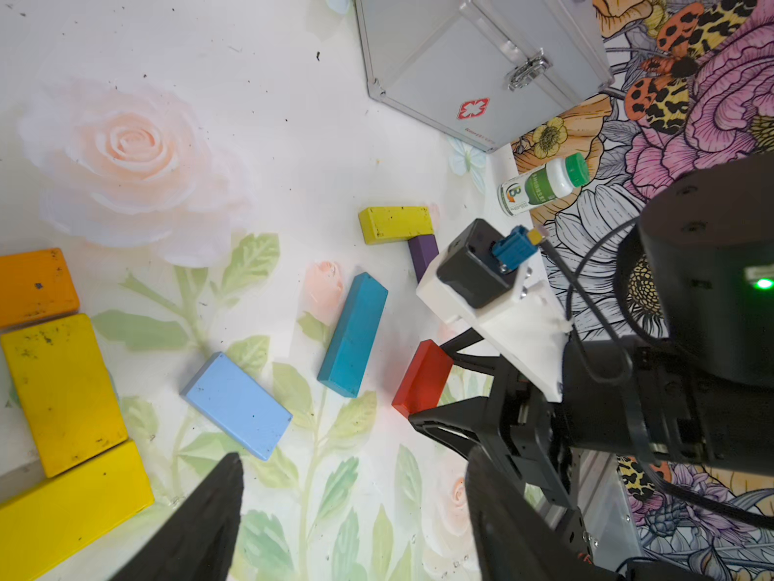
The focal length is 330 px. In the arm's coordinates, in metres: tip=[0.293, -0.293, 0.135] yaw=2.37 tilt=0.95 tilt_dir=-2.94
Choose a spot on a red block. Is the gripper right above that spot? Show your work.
Red block: pixel (418, 377)
Going straight down, the gripper lands at: (228, 430)
Error right in the picture: about 0.140 m
Error up in the picture: about 0.027 m
Picture right, in the arm's axes = (cos(yaw), sin(yaw)) = (cos(2.37), sin(2.37)) = (-0.717, 0.697)
Picture up, in the arm's axes = (-sin(yaw), cos(yaw)) = (-0.697, -0.717)
Move = error right * picture right + error up * picture up = 0.140 * (-0.717, 0.697) + 0.027 * (-0.697, -0.717) = (-0.119, 0.078) m
Target = tip + move = (0.293, -0.293) + (-0.119, 0.078) = (0.174, -0.215) m
Distance to move = sqrt((-0.119)^2 + 0.078^2) = 0.142 m
Lined up (within 0.02 m)? 0.142 >= 0.02, so no
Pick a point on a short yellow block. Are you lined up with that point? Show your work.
Short yellow block: pixel (63, 393)
Going straight down, the gripper lands at: (228, 430)
Error right in the picture: about -0.073 m
Error up in the picture: about 0.020 m
Picture right, in the arm's axes = (cos(yaw), sin(yaw)) = (cos(2.37), sin(2.37)) = (-0.717, 0.697)
Picture up, in the arm's axes = (-sin(yaw), cos(yaw)) = (-0.697, -0.717)
Move = error right * picture right + error up * picture up = -0.073 * (-0.717, 0.697) + 0.020 * (-0.697, -0.717) = (0.038, -0.065) m
Target = tip + move = (0.293, -0.293) + (0.038, -0.065) = (0.331, -0.358) m
Distance to move = sqrt(0.038^2 + (-0.065)^2) = 0.075 m
Lined up (within 0.02 m)? 0.075 >= 0.02, so no
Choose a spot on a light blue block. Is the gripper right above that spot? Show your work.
Light blue block: pixel (236, 405)
Going straight down, the gripper lands at: (228, 430)
Error right in the picture: about 0.004 m
Error up in the picture: about 0.012 m
Picture right, in the arm's axes = (cos(yaw), sin(yaw)) = (cos(2.37), sin(2.37)) = (-0.717, 0.697)
Picture up, in the arm's axes = (-sin(yaw), cos(yaw)) = (-0.697, -0.717)
Move = error right * picture right + error up * picture up = 0.004 * (-0.717, 0.697) + 0.012 * (-0.697, -0.717) = (-0.011, -0.006) m
Target = tip + move = (0.293, -0.293) + (-0.011, -0.006) = (0.282, -0.299) m
Distance to move = sqrt((-0.011)^2 + (-0.006)^2) = 0.013 m
Lined up (within 0.02 m)? 0.013 < 0.02, so yes
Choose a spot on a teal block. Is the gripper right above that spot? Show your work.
Teal block: pixel (353, 334)
Going straight down, the gripper lands at: (228, 430)
Error right in the picture: about 0.088 m
Error up in the picture: about 0.057 m
Picture right, in the arm's axes = (cos(yaw), sin(yaw)) = (cos(2.37), sin(2.37)) = (-0.717, 0.697)
Picture up, in the arm's axes = (-sin(yaw), cos(yaw)) = (-0.697, -0.717)
Move = error right * picture right + error up * picture up = 0.088 * (-0.717, 0.697) + 0.057 * (-0.697, -0.717) = (-0.103, 0.020) m
Target = tip + move = (0.293, -0.293) + (-0.103, 0.020) = (0.190, -0.273) m
Distance to move = sqrt((-0.103)^2 + 0.020^2) = 0.105 m
Lined up (within 0.02 m)? 0.105 >= 0.02, so no
